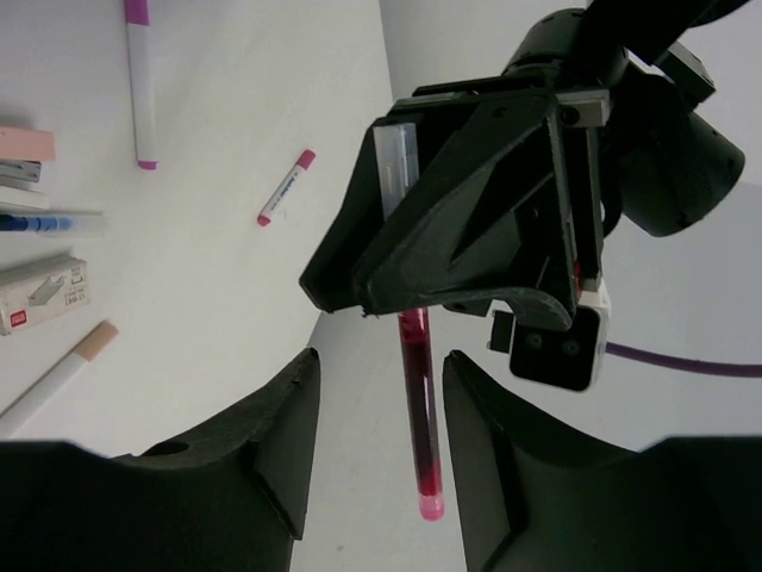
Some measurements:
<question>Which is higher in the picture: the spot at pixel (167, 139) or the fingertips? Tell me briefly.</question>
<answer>The spot at pixel (167, 139) is higher in the picture.</answer>
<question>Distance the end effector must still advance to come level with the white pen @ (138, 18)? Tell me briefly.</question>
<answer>I'd say 24.6 centimeters.</answer>
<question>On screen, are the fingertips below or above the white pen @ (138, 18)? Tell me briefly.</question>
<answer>In the picture, the fingertips are below the white pen @ (138, 18).</answer>
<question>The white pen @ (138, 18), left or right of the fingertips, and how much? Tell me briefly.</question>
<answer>Looks like 15.5 centimeters left.</answer>
